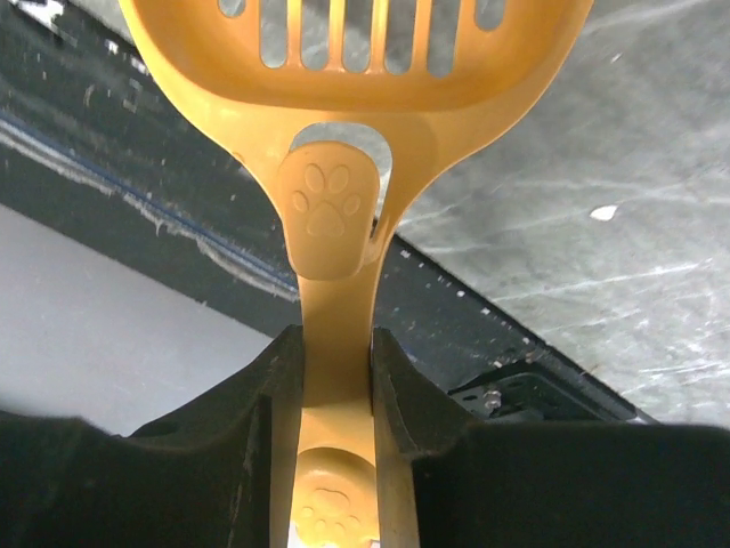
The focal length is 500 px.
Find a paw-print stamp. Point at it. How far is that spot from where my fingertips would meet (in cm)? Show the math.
Where the fingertips would meet: pixel (337, 334), depth: about 14.9 cm
Paw-print stamp: pixel (329, 171), depth: about 10.5 cm
Forward = object depth - fingertip depth = 10.5 - 14.9 = -4.4 cm
Right of the fingertips: about 0.0 cm
Down from the fingertips: about -4.0 cm
Straight-line distance = sqrt(forward^2 + right^2 + down^2) = sqrt((-4.4)^2 + 0.0^2 + (-4.0)^2) = 5.9 cm
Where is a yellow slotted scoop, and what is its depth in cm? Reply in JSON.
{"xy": [249, 103], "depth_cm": 10.6}
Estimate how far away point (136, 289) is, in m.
0.279
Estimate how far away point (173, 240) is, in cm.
24.0
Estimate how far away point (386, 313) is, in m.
0.276
